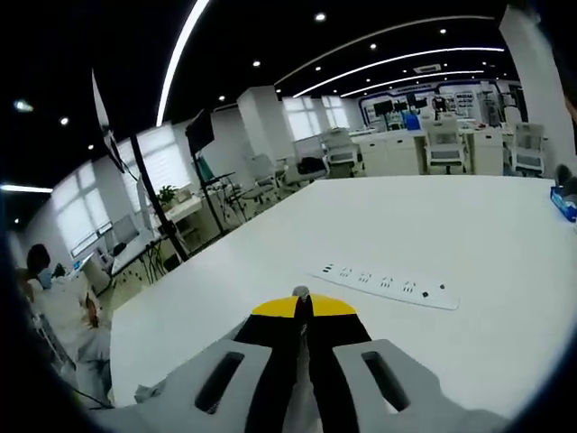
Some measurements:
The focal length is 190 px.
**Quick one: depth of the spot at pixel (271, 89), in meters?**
4.101 m from the camera.

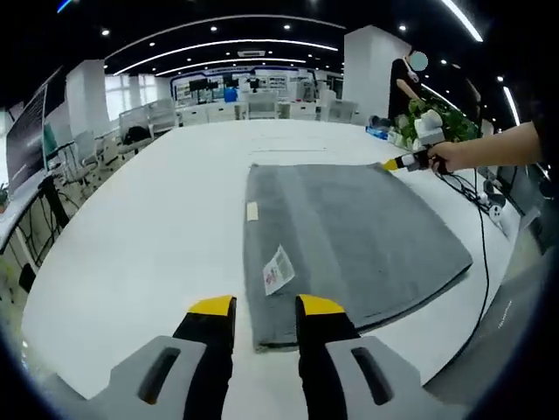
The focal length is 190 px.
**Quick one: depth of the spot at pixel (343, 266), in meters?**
0.201 m from the camera.

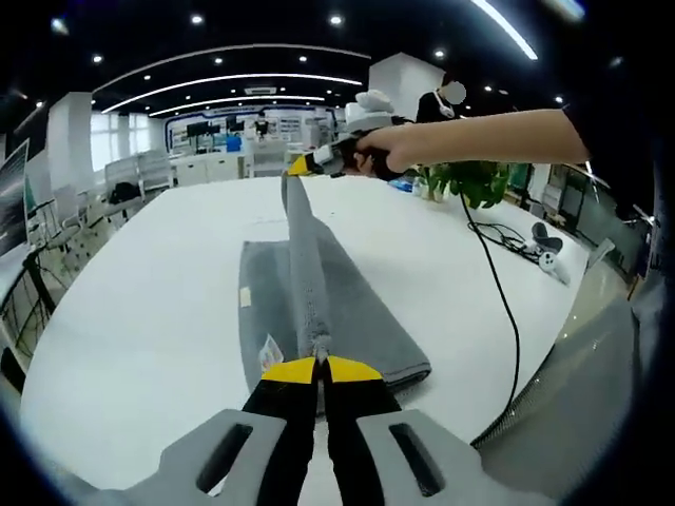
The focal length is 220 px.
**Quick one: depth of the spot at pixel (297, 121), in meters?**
5.519 m from the camera.

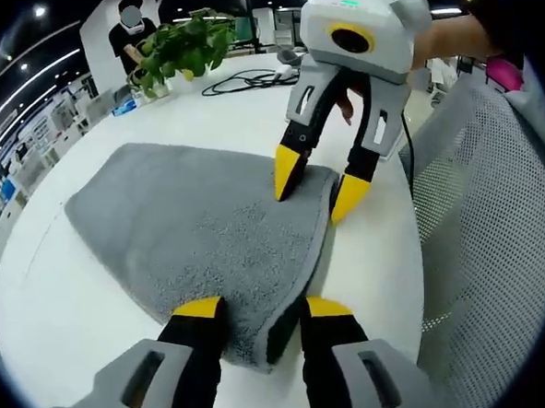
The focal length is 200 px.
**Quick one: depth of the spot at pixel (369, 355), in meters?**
0.048 m from the camera.

